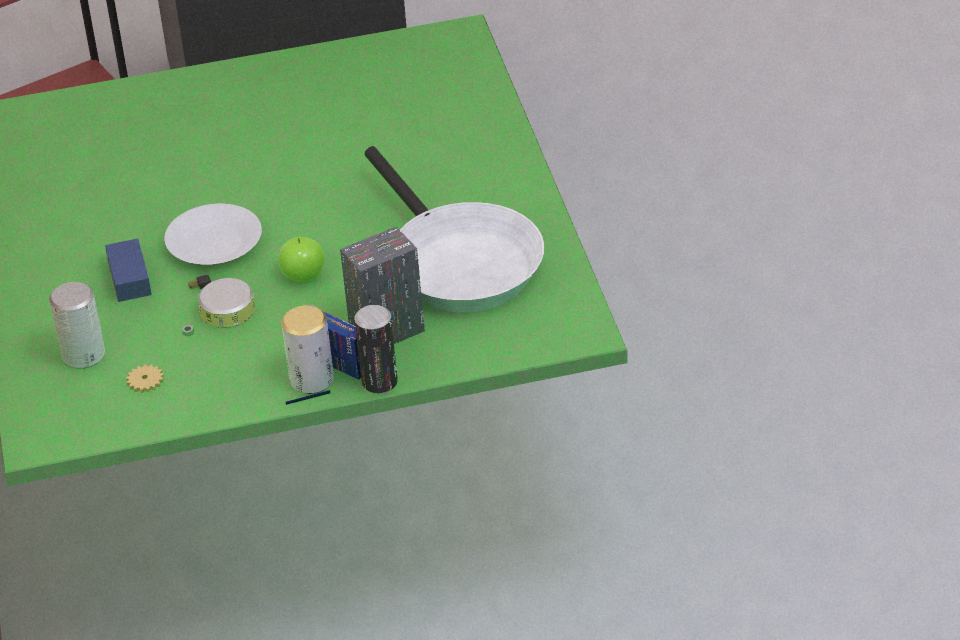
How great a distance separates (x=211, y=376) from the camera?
3771mm

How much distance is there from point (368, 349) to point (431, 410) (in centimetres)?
94.2

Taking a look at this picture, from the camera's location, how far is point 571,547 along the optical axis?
4.310 m

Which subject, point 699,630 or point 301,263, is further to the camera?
point 699,630

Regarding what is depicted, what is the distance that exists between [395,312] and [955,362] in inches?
51.55

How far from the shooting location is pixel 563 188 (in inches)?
199.69

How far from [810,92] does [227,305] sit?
1849 millimetres

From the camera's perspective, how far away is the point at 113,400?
374.3cm

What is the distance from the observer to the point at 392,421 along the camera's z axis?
4576 mm

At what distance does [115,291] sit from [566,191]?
4.496 ft

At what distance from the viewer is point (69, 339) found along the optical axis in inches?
148.00

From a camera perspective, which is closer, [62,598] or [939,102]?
[62,598]

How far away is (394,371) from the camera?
12.166 ft

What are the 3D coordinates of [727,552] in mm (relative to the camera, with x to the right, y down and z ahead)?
(420, 395, 4281)

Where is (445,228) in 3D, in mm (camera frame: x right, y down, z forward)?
(-54, -145, 3985)

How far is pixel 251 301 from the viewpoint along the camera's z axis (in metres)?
3.855

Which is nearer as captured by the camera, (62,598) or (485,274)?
(485,274)
